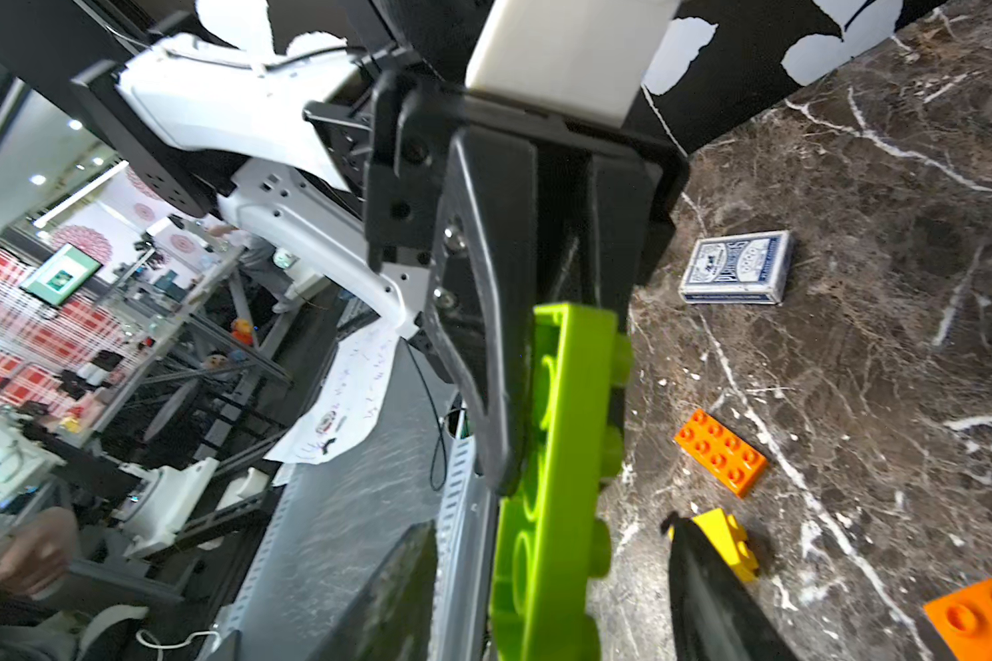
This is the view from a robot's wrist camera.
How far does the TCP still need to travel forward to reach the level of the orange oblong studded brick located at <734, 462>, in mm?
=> 178
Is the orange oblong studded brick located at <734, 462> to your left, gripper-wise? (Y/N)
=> N
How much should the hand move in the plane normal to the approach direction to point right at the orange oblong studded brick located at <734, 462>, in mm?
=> right by 136 and down by 163
